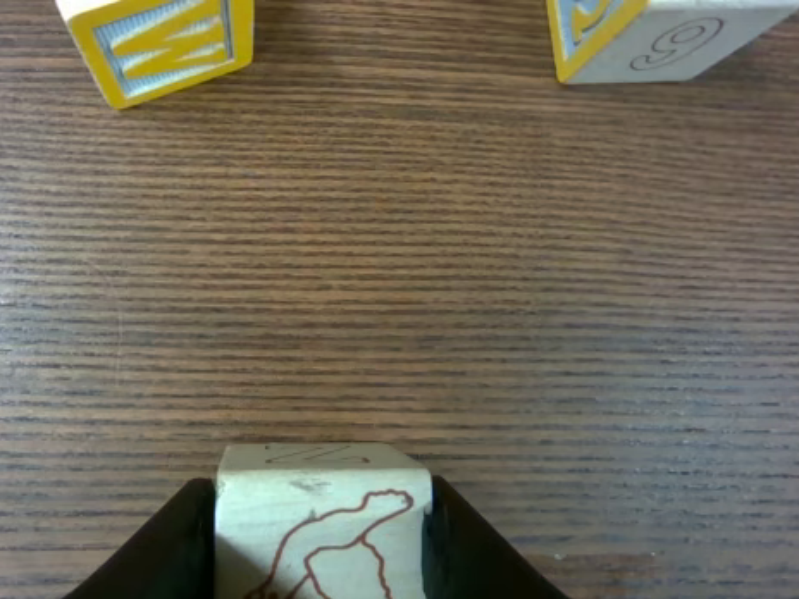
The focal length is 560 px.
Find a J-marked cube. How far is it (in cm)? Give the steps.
Pixel: (322, 501)
Edges: (216, 531), (421, 531)
Size in the image = 421 - 216 = 205 px
True size ≈ 2.8 cm
Depth = focal length × true size / size in the image = 560 × 2.8 / 205 = 7.6 cm
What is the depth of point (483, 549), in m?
0.07
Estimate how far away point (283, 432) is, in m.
0.11
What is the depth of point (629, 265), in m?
0.12
